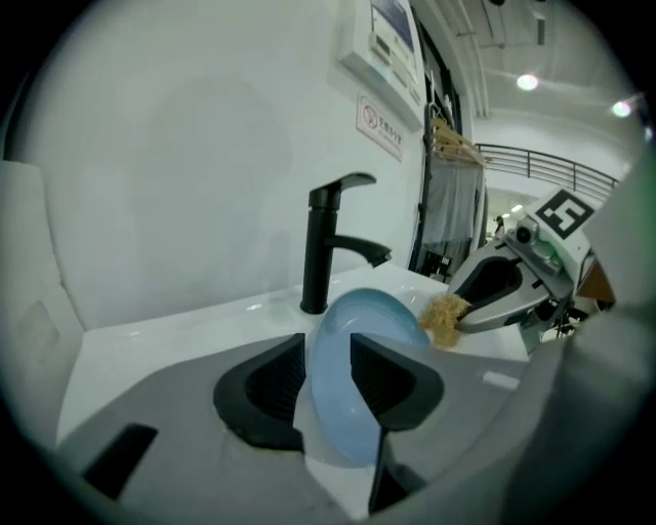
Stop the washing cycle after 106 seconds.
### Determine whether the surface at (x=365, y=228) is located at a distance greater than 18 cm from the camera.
yes

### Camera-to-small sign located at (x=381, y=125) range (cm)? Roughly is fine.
36 cm

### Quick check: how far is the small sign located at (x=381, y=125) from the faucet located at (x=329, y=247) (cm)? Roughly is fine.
45 cm

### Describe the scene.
A gripper with black fingers is at a light blue plate over a white sink, next to a black faucet. To the right, another gripper holds a tan, bristly scrubber. Hanging clothes, a curved railing and ceiling lights are in the background.

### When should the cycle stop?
After 106 seconds

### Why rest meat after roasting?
Resting helps the meat keep its juices when it is cut.

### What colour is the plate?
The plate is light blue.

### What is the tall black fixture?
A faucet

